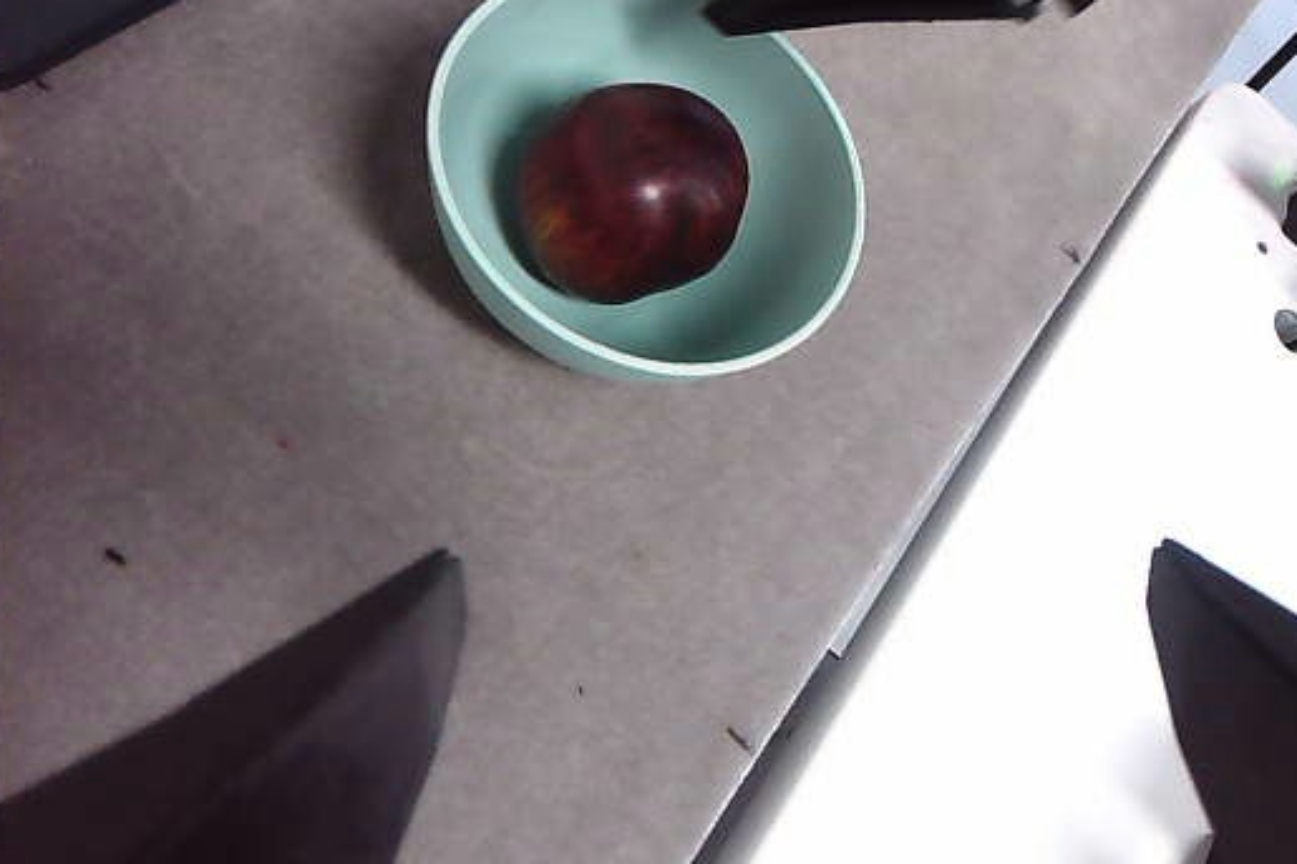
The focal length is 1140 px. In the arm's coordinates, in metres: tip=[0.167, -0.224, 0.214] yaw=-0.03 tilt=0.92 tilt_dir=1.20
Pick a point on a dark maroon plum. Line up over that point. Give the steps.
Dark maroon plum: pixel (630, 185)
Spot straight below the gripper: (497, 765)
Error right in the picture ≈ 0.005 m
Error up in the picture ≈ 0.130 m
Picture right, in the arm's axes = (cos(yaw), sin(yaw)) = (cos(-0.03), sin(-0.03)) = (1.000, -0.030)
Picture up, in the arm's axes = (-sin(yaw), cos(yaw)) = (0.030, 1.000)
Move = error right × picture right + error up × picture up = 0.005 × (1.000, -0.030) + 0.130 × (0.030, 1.000) = (0.009, 0.130) m
Target = tip + move = (0.167, -0.224) + (0.009, 0.130) = (0.176, -0.094) m
Length of the move = √(0.009² + 0.130²) = 0.130 m
Lined up already (within 0.02 m)? 0.130 ≥ 0.02, so no
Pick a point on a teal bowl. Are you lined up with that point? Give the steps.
Teal bowl: pixel (575, 28)
Spot straight below the gripper: (497, 765)
Error right in the picture ≈ -0.011 m, ignoring height (the point only appears right of the landing spot because of the viewpoint)
Error up in the picture ≈ 0.189 m
Picture right, in the arm's axes = (cos(yaw), sin(yaw)) = (cos(-0.03), sin(-0.03)) = (1.000, -0.030)
Picture up, in the arm's axes = (-sin(yaw), cos(yaw)) = (0.030, 1.000)
Move = error right × picture right + error up × picture up = -0.011 × (1.000, -0.030) + 0.189 × (0.030, 1.000) = (-0.005, 0.189) m
Target = tip + move = (0.167, -0.224) + (-0.005, 0.189) = (0.162, -0.035) m
Length of the move = √((-0.005)² + 0.189²) = 0.189 m
Lined up (within 0.02 m)? 0.189 ≥ 0.02, so no
